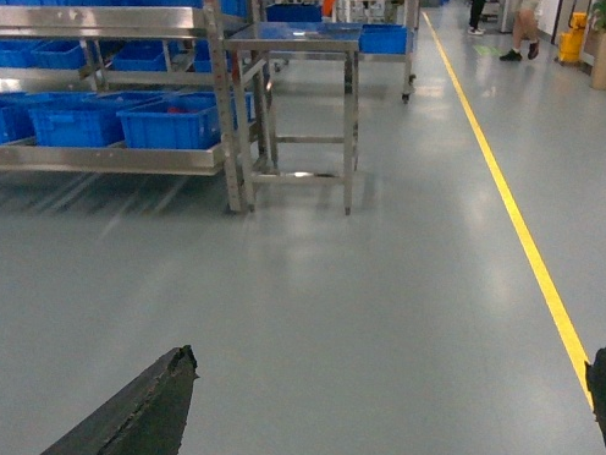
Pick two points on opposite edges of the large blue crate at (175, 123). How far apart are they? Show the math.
True span ≈ 39.0 cm
Endpoints: (124, 131), (218, 118)
Apparent span = √((218 − 124)² + (131 − 118)²) = 95 px
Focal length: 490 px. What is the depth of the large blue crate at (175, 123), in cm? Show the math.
Distance from the camera = focal length × true span / apparent span = 490 × 39.0 / 95 = 201.2 cm
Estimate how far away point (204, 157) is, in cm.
206.1
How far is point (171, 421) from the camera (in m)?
0.088
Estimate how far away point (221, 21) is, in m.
1.929
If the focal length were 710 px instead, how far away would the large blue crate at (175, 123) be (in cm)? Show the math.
Distance from the camera = focal length × true span / apparent span = 710 × 39.0 / 95 = 291.5 cm
